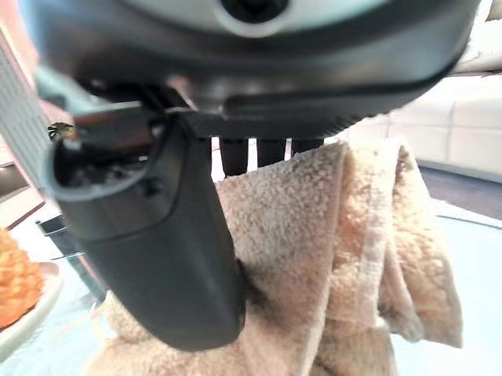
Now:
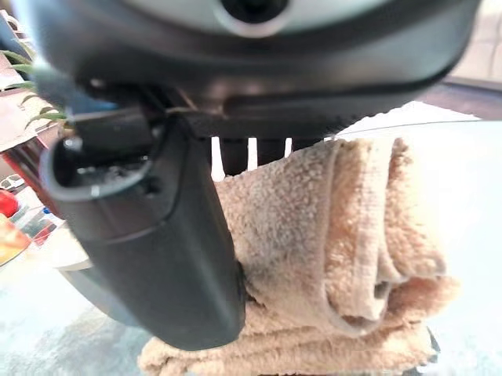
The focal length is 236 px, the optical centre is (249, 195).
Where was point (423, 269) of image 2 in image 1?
moved
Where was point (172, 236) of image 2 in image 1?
on the gripper
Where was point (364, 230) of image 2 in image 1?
moved
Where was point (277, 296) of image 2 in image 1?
moved
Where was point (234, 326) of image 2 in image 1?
moved
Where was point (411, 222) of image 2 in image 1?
moved
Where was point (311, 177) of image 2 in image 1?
moved
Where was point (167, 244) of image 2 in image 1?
on the gripper
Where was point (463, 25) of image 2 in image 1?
on the gripper
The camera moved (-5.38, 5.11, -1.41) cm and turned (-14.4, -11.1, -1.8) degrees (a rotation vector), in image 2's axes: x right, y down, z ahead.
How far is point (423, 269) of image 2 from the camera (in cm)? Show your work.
Match in image 1: it moved, so can't triangulate
Depth by eye ≈ 7.8 cm
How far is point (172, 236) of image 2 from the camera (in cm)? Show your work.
Match in image 1: it moves with the camera, so can't triangulate
Depth by eye ≈ 6.5 cm
